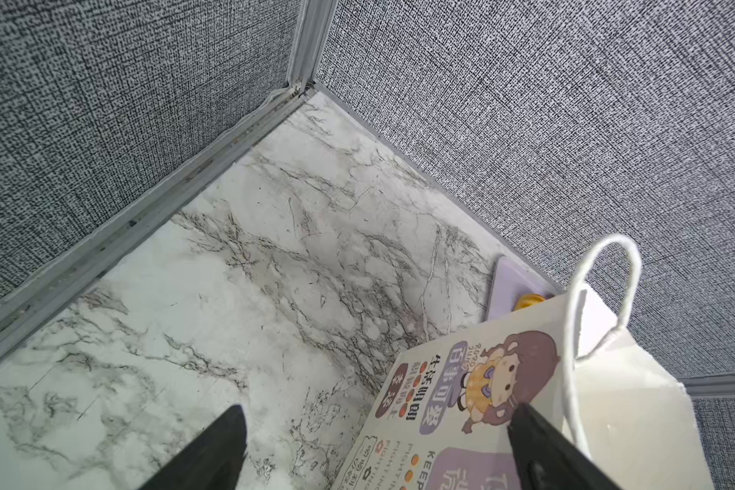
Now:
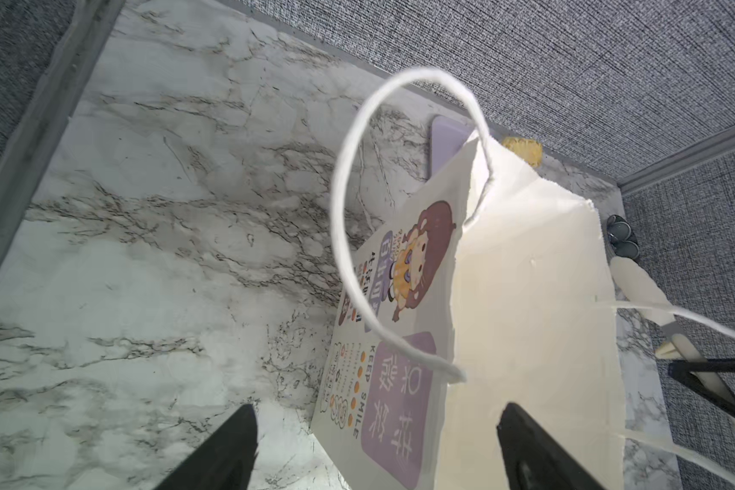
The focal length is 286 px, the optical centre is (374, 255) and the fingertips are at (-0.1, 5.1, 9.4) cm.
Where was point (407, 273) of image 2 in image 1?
[486, 387]
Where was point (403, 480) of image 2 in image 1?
out of view
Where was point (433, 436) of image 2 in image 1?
out of view
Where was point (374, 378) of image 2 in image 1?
[430, 489]
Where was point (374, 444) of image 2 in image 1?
out of view
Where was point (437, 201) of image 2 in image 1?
[533, 330]
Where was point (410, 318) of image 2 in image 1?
[489, 435]
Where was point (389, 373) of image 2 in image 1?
[454, 488]
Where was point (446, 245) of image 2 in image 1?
[549, 374]
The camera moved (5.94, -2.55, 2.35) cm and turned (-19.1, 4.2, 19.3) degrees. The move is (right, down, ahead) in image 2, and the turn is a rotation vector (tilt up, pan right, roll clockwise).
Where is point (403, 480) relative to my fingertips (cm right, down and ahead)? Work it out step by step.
In image 1: out of view, so can't triangulate
Depth by eye ≈ 14.0 cm
Right of the camera ≈ 1.4 cm
Down from the camera ≈ 10.3 cm
From the fingertips = (right, down, depth) - fingertips = (1.4, 10.3, 14.0) - (-0.1, 5.1, 9.4) = (1.5, 5.2, 4.6) cm
If I closed now, would that point be between the fingertips? no
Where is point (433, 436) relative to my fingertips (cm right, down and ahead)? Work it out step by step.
In image 1: out of view, so can't triangulate
Depth by eye ≈ 12.8 cm
Right of the camera ≈ 2.6 cm
Down from the camera ≈ 7.5 cm
From the fingertips = (right, down, depth) - fingertips = (2.6, 7.5, 12.8) - (-0.1, 5.1, 9.4) = (2.7, 2.4, 3.4) cm
If I closed now, would that point be between the fingertips? no
